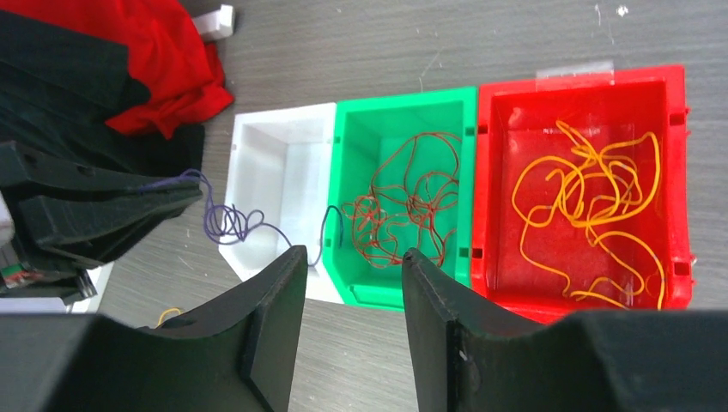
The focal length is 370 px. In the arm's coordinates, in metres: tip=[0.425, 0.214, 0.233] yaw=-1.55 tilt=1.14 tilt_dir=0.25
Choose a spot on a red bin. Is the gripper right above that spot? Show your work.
Red bin: at (678, 172)
Going straight down, the gripper lands at: (458, 274)
Offset right in the picture ≈ 0.146 m
Offset up in the picture ≈ 0.054 m
Picture right, in the arm's axes = (cos(yaw), sin(yaw)) = (cos(-1.55), sin(-1.55)) = (0.021, -1.000)
Picture up, in the arm's axes = (-sin(yaw), cos(yaw)) = (1.000, 0.021)
Move = offset right · picture right + offset up · picture up = 0.146 · (0.021, -1.000) + 0.054 · (1.000, 0.021) = (0.057, -0.145) m
Target = tip + move = (0.425, 0.214) + (0.057, -0.145) = (0.482, 0.069) m
Distance to move = √(0.057² + (-0.145)²) = 0.156 m
Lined up (within 0.02 m)? 0.156 ≥ 0.02, so no
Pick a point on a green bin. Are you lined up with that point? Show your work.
Green bin: at (374, 294)
Going straight down, the gripper lands at: (458, 274)
Offset right in the picture ≈ -0.067 m
Offset up in the picture ≈ -0.018 m
Picture right, in the arm's axes = (cos(yaw), sin(yaw)) = (cos(-1.55), sin(-1.55)) = (0.021, -1.000)
Picture up, in the arm's axes = (-sin(yaw), cos(yaw)) = (1.000, 0.021)
Move = offset right · picture right + offset up · picture up = -0.067 · (0.021, -1.000) + (-0.018) · (1.000, 0.021) = (-0.019, 0.067) m
Target = tip + move = (0.425, 0.214) + (-0.019, 0.067) = (0.406, 0.281) m
Distance to move = √((-0.019)² + 0.067²) = 0.070 m
Lined up (within 0.02 m)? 0.070 ≥ 0.02, so no
